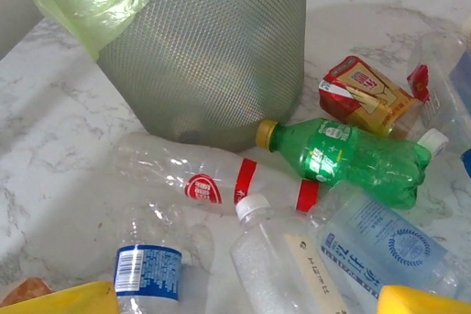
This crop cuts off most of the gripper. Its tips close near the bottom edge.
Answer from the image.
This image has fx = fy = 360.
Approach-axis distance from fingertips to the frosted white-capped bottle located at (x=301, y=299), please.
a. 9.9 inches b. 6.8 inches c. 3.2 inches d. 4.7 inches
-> d. 4.7 inches
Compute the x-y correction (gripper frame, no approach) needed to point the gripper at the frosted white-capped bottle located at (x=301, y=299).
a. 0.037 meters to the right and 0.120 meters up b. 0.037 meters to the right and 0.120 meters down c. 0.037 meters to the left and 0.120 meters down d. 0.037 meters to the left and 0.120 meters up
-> b. 0.037 meters to the right and 0.120 meters down
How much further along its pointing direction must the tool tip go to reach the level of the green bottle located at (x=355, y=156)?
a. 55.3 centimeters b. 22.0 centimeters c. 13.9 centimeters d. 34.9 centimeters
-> b. 22.0 centimeters
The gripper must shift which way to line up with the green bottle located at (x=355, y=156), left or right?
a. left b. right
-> b. right
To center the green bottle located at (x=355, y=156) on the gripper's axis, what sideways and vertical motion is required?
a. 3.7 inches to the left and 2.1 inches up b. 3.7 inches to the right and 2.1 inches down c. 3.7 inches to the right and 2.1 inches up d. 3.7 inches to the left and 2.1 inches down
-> b. 3.7 inches to the right and 2.1 inches down
